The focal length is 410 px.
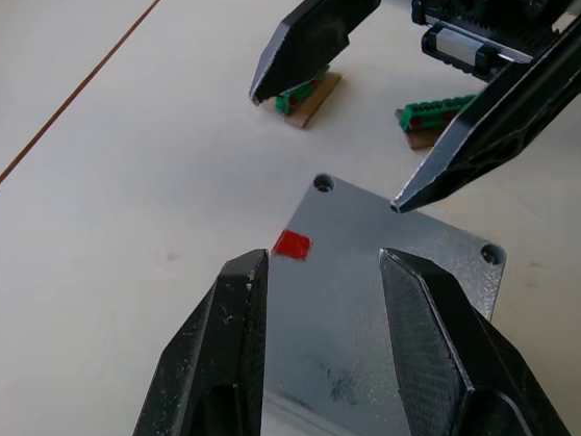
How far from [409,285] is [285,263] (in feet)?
0.201

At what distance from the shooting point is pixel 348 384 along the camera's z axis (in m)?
0.116

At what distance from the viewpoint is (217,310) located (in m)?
0.067

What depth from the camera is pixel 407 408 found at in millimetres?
79

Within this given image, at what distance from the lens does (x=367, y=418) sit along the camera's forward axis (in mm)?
111

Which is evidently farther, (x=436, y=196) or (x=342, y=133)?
(x=342, y=133)

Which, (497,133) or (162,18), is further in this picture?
(162,18)

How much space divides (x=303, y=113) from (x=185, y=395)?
20.5cm

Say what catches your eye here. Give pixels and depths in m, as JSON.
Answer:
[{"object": "red sticker", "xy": [292, 246], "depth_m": 0.138}]

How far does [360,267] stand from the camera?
0.135m

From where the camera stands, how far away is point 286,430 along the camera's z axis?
0.154 m

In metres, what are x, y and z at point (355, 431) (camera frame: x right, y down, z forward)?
(0.018, 0.058, 0.109)

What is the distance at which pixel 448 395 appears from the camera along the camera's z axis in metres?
0.062

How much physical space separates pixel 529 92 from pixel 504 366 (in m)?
0.090

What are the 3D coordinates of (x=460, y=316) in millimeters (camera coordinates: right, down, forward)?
(28, 16, 68)

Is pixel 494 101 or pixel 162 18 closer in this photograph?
pixel 494 101

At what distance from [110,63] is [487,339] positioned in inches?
10.67

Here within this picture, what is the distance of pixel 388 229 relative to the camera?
0.142 metres
